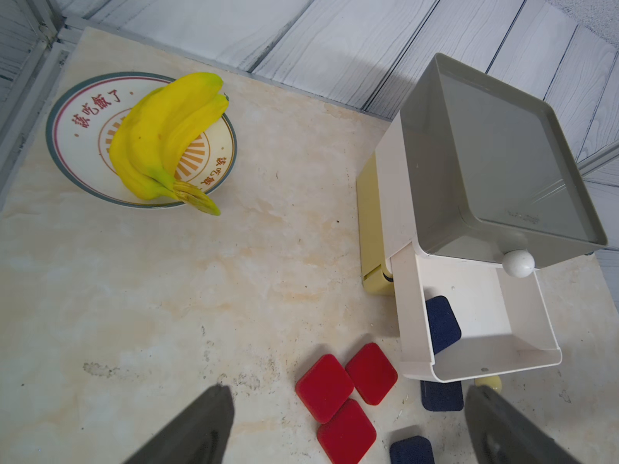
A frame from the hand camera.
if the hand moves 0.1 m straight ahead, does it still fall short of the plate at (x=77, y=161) yes
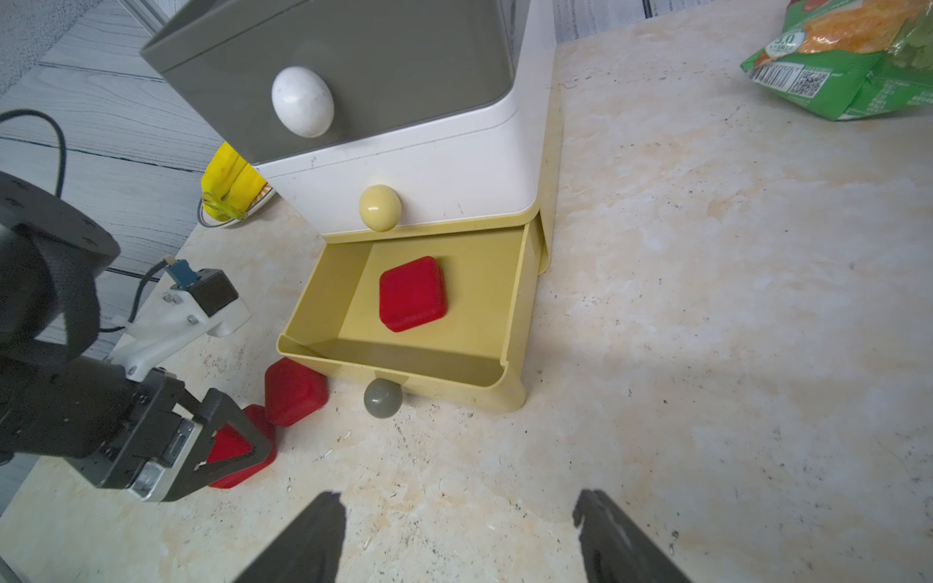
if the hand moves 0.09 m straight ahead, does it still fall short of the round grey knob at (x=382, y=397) yes
